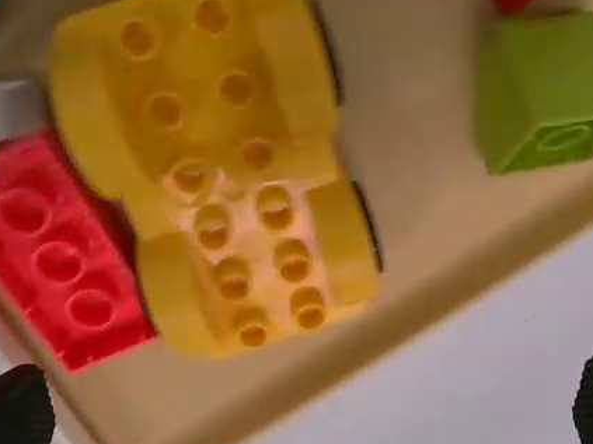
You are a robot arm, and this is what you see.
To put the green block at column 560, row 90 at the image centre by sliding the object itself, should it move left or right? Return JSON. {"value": "left"}
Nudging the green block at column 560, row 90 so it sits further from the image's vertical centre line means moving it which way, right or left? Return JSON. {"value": "right"}
